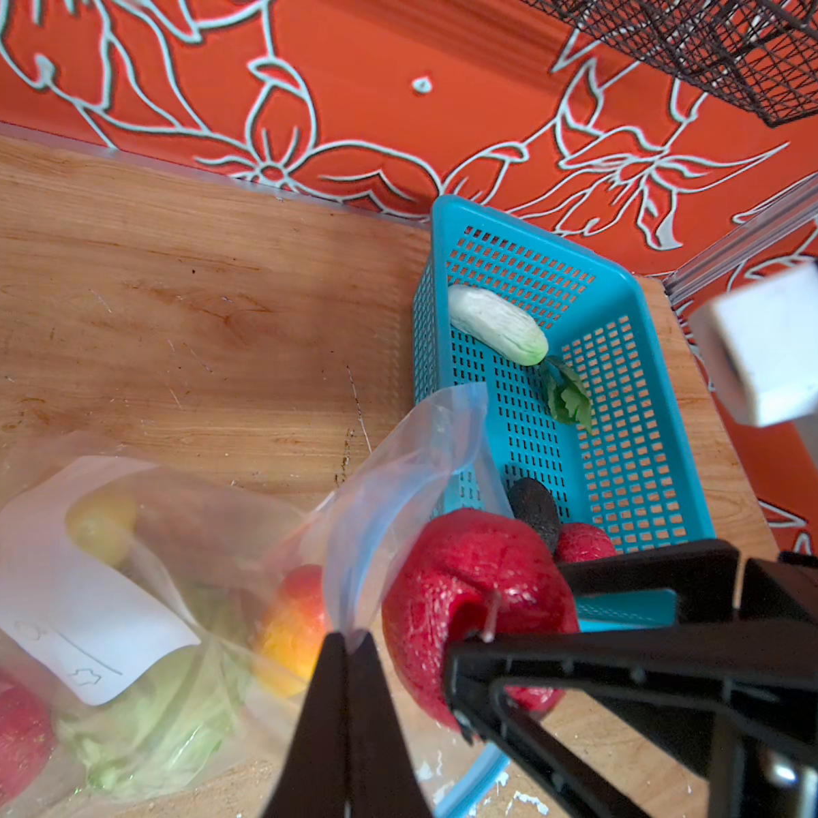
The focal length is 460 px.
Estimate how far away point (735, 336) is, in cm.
11.0
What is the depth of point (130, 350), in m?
0.37
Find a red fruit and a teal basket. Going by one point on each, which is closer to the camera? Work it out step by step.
Red fruit: pixel (480, 557), depth ≈ 13.4 cm
Teal basket: pixel (622, 481), depth ≈ 46.0 cm
Compare the depths: 13.4 < 46.0
Answer: red fruit
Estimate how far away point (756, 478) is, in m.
0.67
